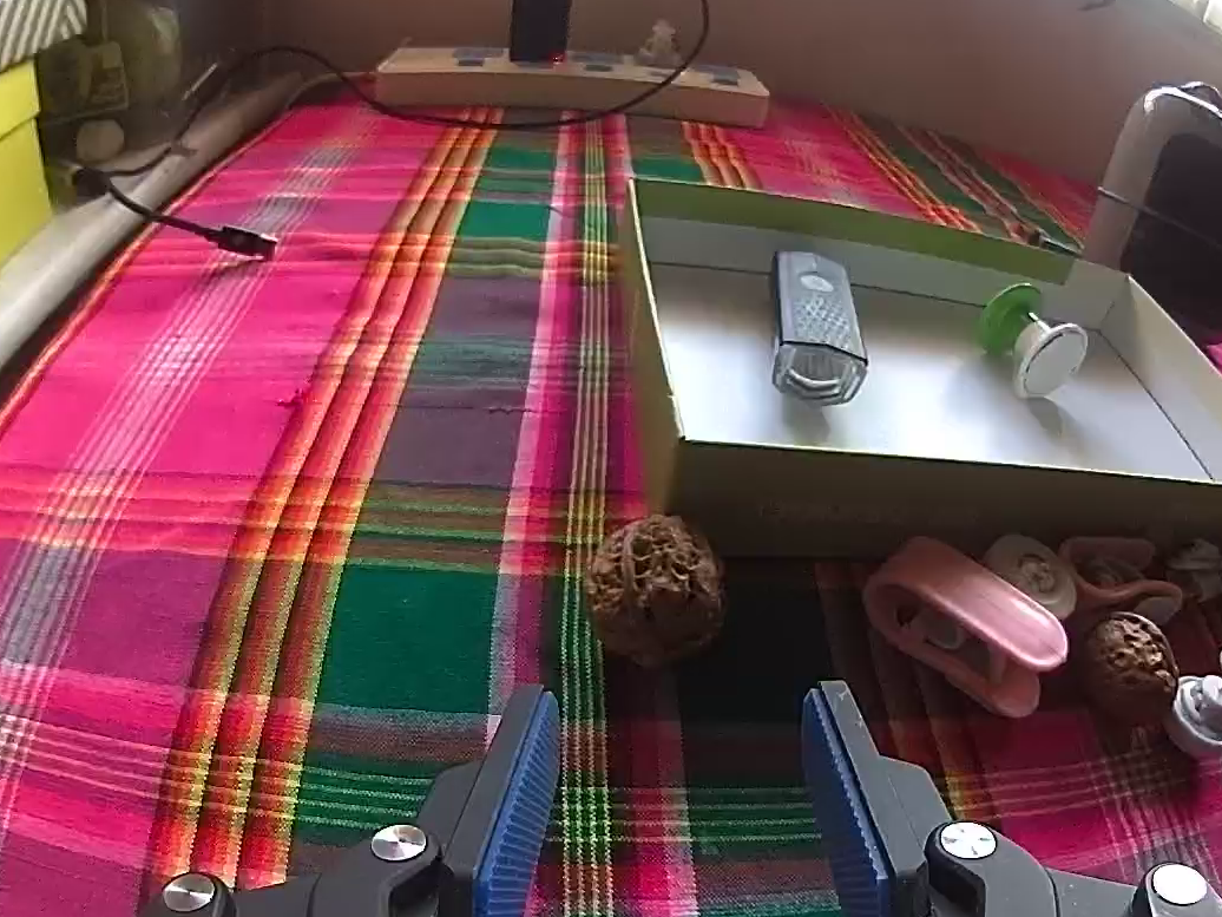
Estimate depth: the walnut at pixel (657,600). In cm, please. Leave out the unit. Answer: 13.4
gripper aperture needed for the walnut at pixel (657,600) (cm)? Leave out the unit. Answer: 2.7
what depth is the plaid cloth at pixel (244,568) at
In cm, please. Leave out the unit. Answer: 14.7
